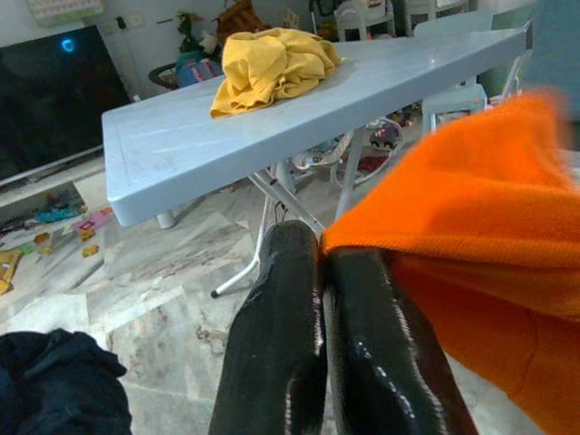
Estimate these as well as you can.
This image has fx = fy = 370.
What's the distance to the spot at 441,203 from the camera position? approximately 8.4 cm
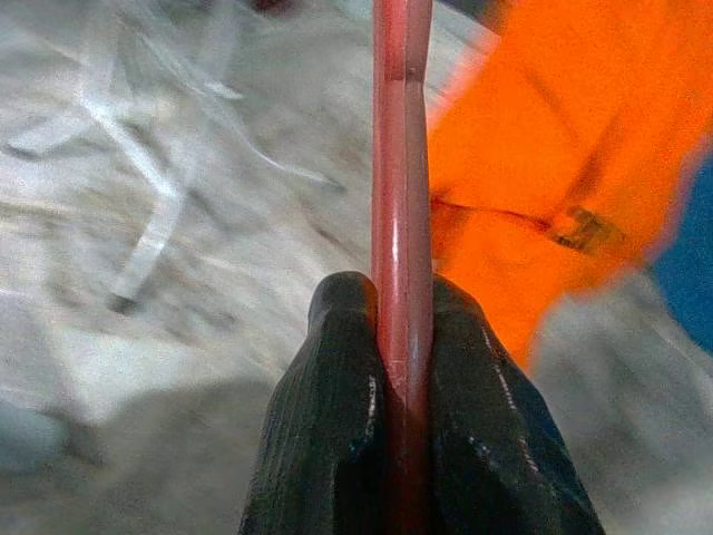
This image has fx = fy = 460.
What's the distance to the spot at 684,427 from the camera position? approximately 91.5 cm
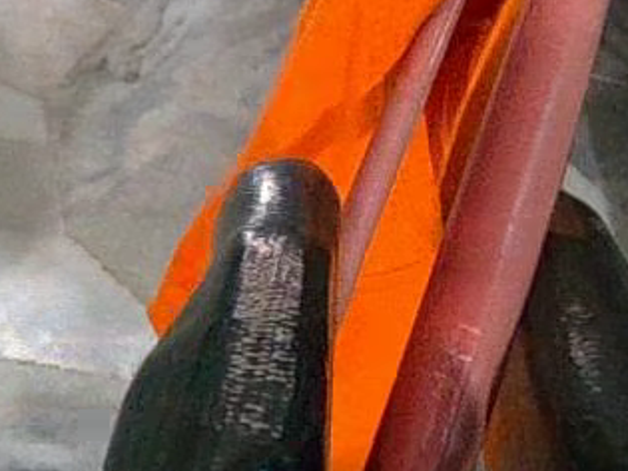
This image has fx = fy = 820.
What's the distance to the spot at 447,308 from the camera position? approximately 7.2 cm
